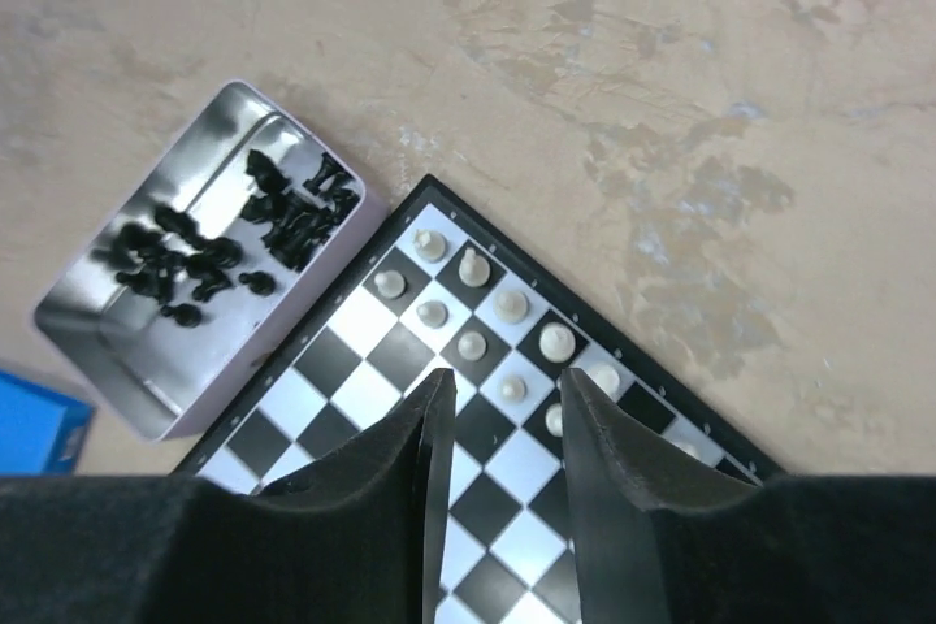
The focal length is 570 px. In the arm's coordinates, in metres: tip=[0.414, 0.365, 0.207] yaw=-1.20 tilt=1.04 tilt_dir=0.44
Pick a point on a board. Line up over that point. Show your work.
Board: at (351, 360)
Going straight down, the gripper lands at: (548, 390)
Gap right in the picture ≈ -0.115 m
Gap up in the picture ≈ 0.017 m
Picture right, in the arm's axes = (cos(yaw), sin(yaw)) = (cos(-1.20), sin(-1.20)) = (0.362, -0.932)
Picture up, in the arm's axes = (-sin(yaw), cos(yaw)) = (0.932, 0.362)
Move = gap right × picture right + gap up × picture up = -0.115 × (0.362, -0.932) + 0.017 × (0.932, 0.362) = (-0.026, 0.113) m
New position = tip + move = (0.414, 0.365) + (-0.026, 0.113) = (0.388, 0.478) m
Length of the move = √((-0.026)² + 0.113²) = 0.116 m
Lined up to begin with (within 0.02 m)? 0.116 ≥ 0.02, so no
